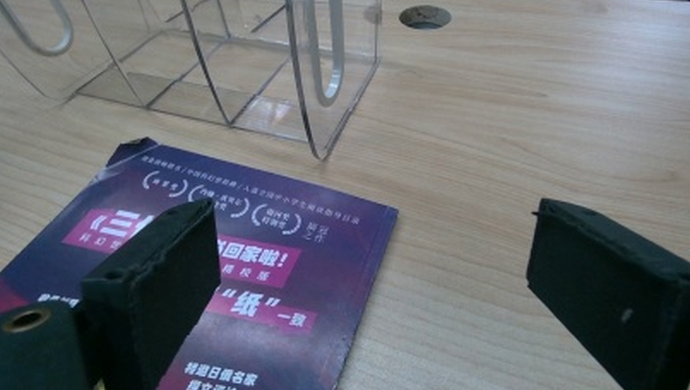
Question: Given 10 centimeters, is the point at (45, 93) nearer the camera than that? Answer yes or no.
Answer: no

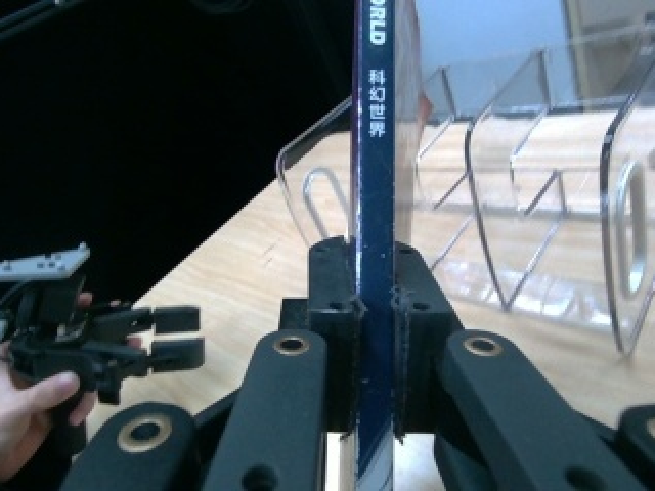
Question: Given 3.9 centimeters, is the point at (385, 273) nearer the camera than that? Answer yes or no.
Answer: no

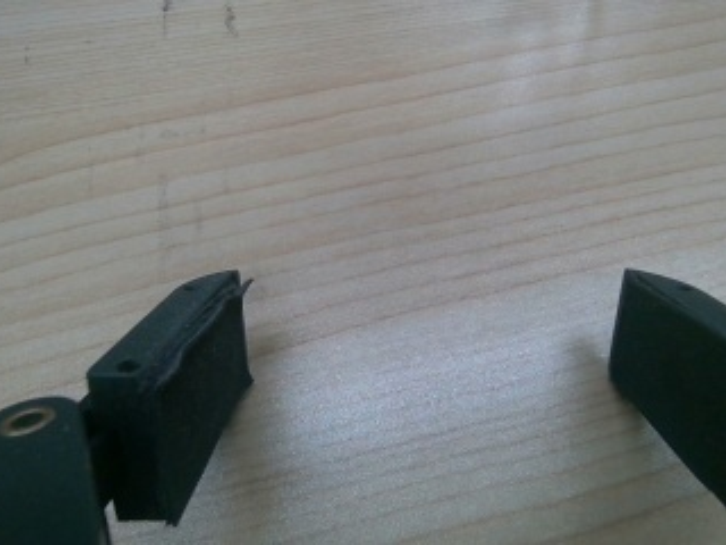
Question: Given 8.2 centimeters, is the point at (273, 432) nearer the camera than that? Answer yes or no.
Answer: no

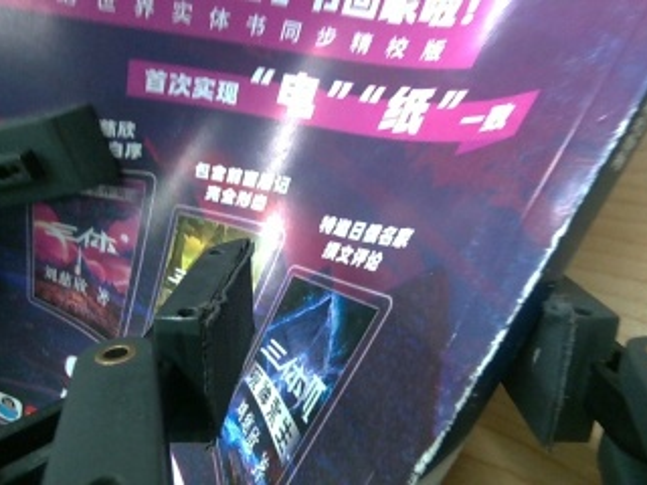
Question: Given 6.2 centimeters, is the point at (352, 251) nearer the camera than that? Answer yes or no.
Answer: no

